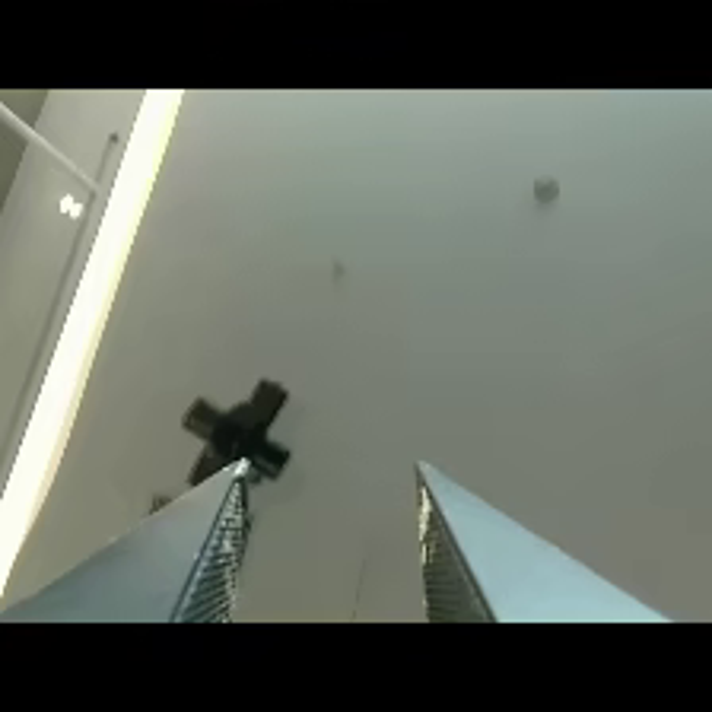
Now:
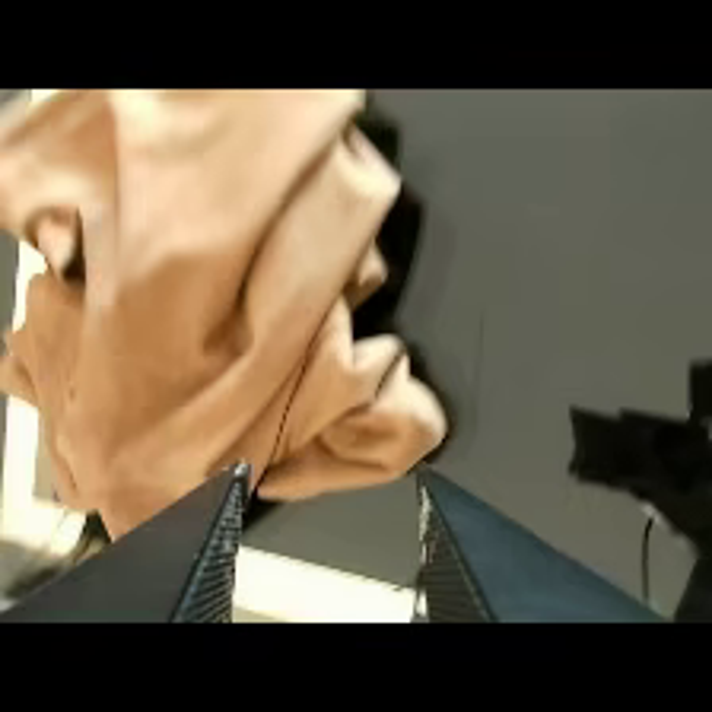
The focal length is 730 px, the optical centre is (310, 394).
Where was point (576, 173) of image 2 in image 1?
[612, 353]
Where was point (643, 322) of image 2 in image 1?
[664, 465]
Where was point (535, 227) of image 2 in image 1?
[579, 388]
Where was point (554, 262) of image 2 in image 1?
[593, 415]
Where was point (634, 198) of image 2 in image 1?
[656, 375]
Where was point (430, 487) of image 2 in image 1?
on the gripper
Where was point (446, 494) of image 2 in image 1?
on the gripper
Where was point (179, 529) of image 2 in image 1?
on the gripper
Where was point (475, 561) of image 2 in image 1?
on the gripper
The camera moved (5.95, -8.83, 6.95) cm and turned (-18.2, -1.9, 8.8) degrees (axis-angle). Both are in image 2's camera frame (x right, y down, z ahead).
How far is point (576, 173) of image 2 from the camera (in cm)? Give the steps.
Same point in image 1: (612, 353)
Lens distortion: small
With the camera's turn undone = (612, 353) rotated by (18.2, 1.9, -8.8) degrees = (638, 52)
Parallax in y = 52 - 173 = -121 px
Pixels from centre = 52 - 394 = -342 px
Depth = (focal length * move down - pixels from centre * move ahead) / parallax = (730 * (-8.83) - (-342) * 6.95) / (-121) = (-6445.9 - (-2376.9)) / (-121) = -4069 / (-121) = 33.6 cm
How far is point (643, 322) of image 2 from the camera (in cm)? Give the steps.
Same point in image 1: (664, 465)
Lens distortion: small
With the camera's turn undone = (664, 465) rotated by (18.2, 1.9, -8.8) degrees = (695, 170)
Parallax in y = 170 - 322 = -152 px
Pixels from centre = 170 - 394 = -224 px
Depth = (focal length * move down - pixels from centre * move ahead) / parallax = (730 * (-8.83) - (-224) * 6.95) / (-152) = (-6445.9 - (-1556.8)) / (-152) = -4889.1 / (-152) = 32.2 cm
